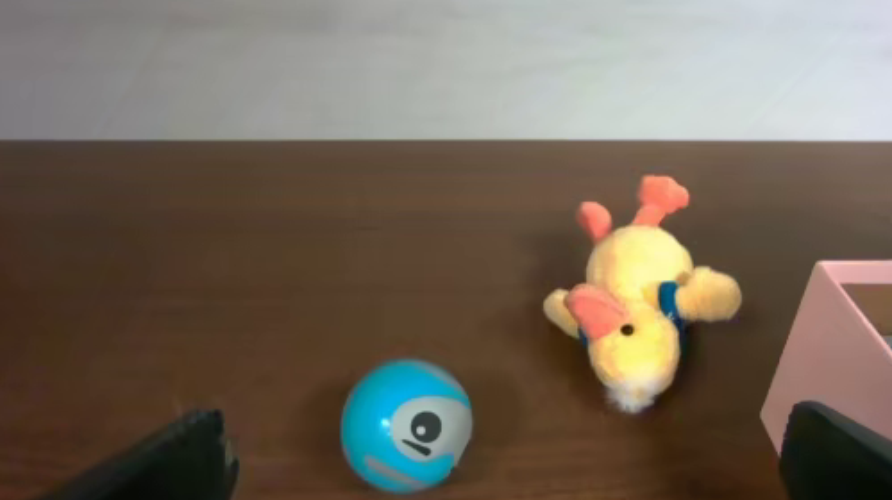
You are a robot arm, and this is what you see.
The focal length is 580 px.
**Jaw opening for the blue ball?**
5.5 cm.

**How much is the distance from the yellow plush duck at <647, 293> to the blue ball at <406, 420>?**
15.4 cm.

